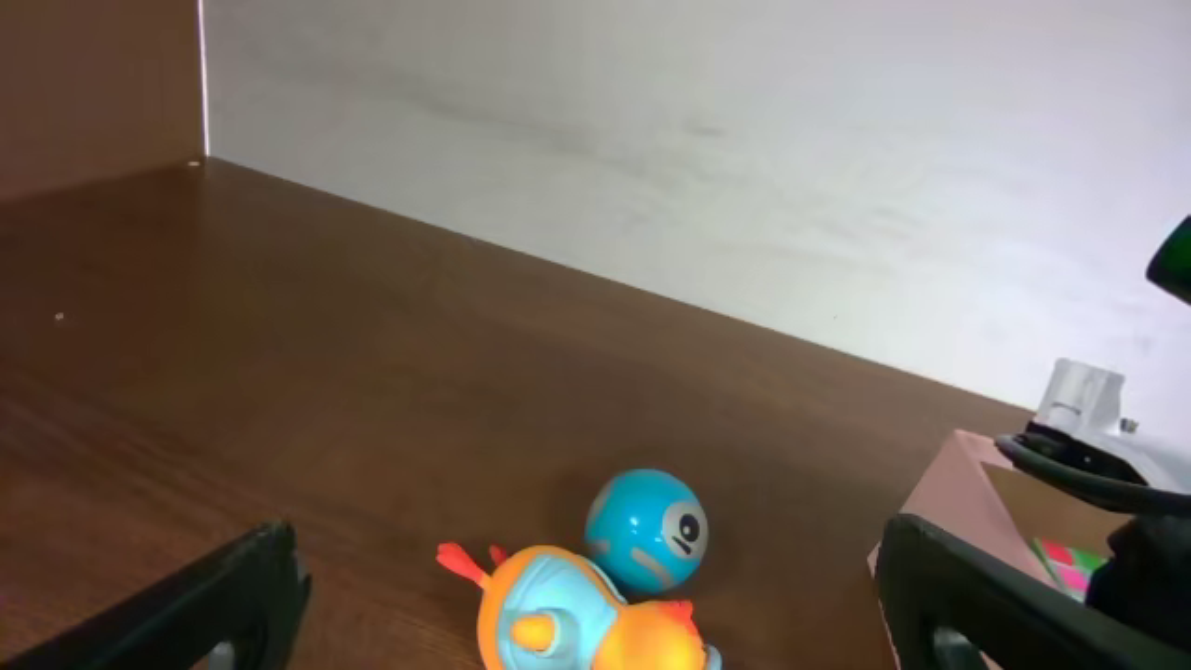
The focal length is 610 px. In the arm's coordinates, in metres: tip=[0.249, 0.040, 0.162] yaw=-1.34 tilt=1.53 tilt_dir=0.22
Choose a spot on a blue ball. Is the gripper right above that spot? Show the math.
Blue ball: pixel (646, 520)
Where the gripper would land: below the image
Offset right in the image: about 0.052 m
Offset up in the image: about 0.131 m
Image right, in the arm's axes = (cos(yaw), sin(yaw)) = (cos(-1.34), sin(-1.34)) = (0.229, -0.973)
Image up, in the arm's axes = (-sin(yaw), cos(yaw)) = (0.973, 0.229)
Move = offset right * image right + offset up * image up = 0.052 * (0.229, -0.973) + 0.131 * (0.973, 0.229) = (0.139, -0.021) m
New position = tip + move = (0.249, 0.040) + (0.139, -0.021) = (0.388, 0.019) m
Length of the move = sqrt(0.139^2 + (-0.021)^2) = 0.141 m
Lined up (within 0.02 m)? 0.141 >= 0.02, so no
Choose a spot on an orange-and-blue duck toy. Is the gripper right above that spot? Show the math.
Orange-and-blue duck toy: pixel (561, 624)
Where the gripper would land: below the image
Offset right in the image: about 0.018 m
Offset up in the image: about 0.075 m
Image right, in the arm's axes = (cos(yaw), sin(yaw)) = (cos(-1.34), sin(-1.34)) = (0.229, -0.973)
Image up, in the arm's axes = (-sin(yaw), cos(yaw)) = (0.973, 0.229)
Move = offset right * image right + offset up * image up = 0.018 * (0.229, -0.973) + 0.075 * (0.973, 0.229) = (0.077, 0.000) m
New position = tip + move = (0.249, 0.040) + (0.077, 0.000) = (0.326, 0.040) m
Length of the move = sqrt(0.077^2 + 0.000^2) = 0.077 m
Lined up (within 0.02 m)? 0.077 >= 0.02, so no
